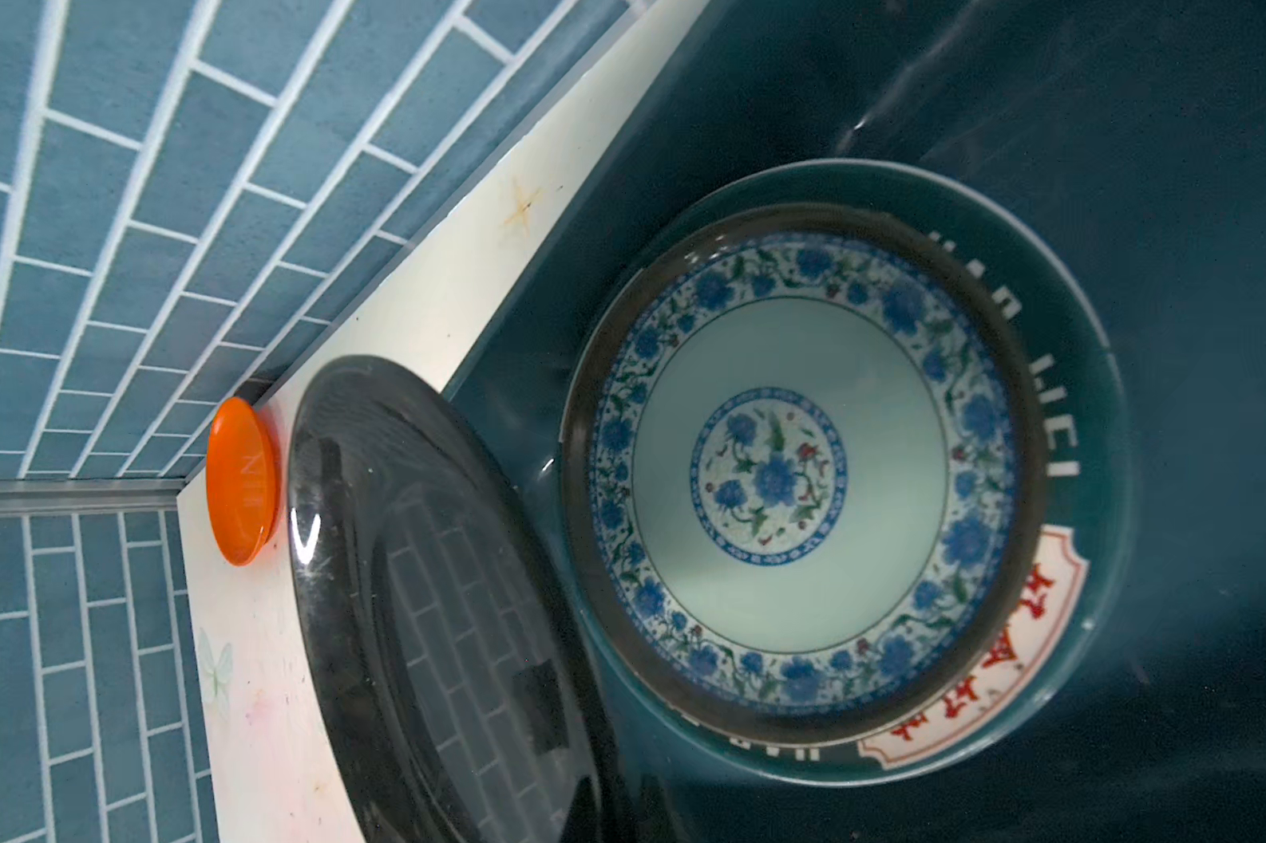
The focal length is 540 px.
### To find the orange plate located at column 241, row 455 in a copy of this photo rotated 180 degrees, should you look on the left or right?
right

### Is the right half of the image free of the orange plate located at column 241, row 455?
yes

